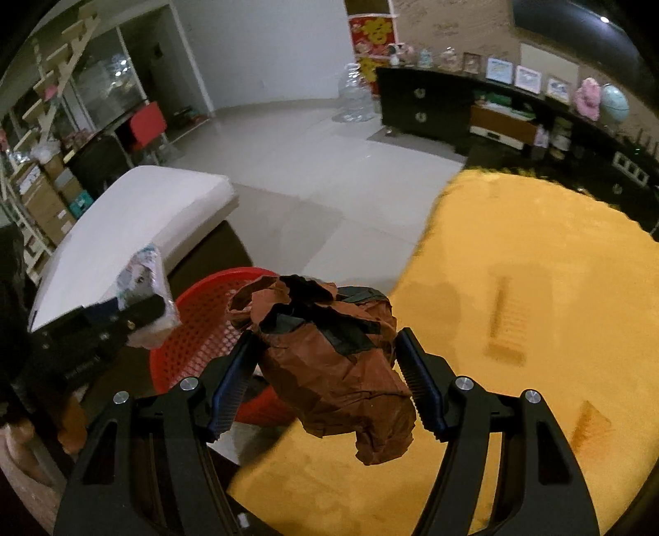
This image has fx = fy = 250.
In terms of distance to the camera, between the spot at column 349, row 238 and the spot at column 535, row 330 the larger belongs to the spot at column 349, row 238.
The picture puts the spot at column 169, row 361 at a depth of 27 centimeters.
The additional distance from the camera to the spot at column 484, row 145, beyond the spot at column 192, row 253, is 49 centimeters.
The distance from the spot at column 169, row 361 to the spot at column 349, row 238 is 70 centimeters.
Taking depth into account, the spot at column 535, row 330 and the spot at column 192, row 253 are 61 centimeters apart.
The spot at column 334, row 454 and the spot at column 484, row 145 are 139 centimeters apart.
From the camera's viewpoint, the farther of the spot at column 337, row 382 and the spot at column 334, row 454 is the spot at column 334, row 454.
